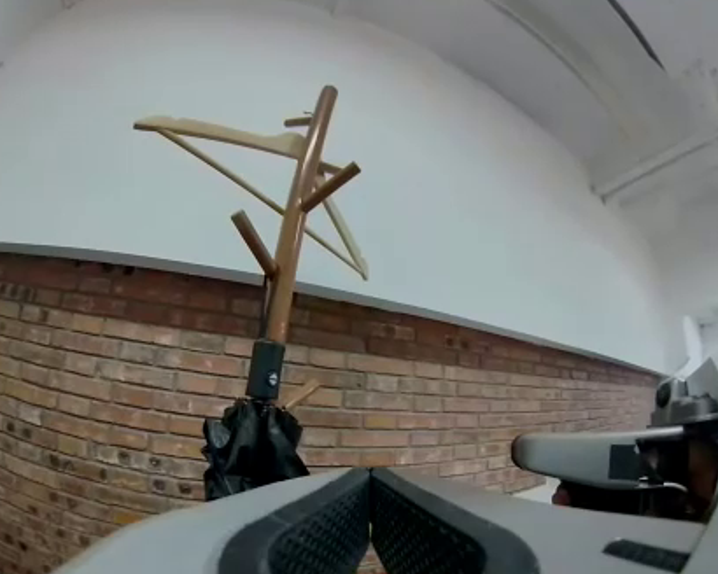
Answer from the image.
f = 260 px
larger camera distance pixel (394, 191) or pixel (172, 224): pixel (394, 191)
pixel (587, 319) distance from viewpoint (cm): 110.3
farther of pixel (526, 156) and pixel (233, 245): pixel (526, 156)
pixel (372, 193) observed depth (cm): 84.4
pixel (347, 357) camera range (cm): 77.2
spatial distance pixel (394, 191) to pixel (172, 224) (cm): 66.4
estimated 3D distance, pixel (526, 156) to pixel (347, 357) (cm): 152.8
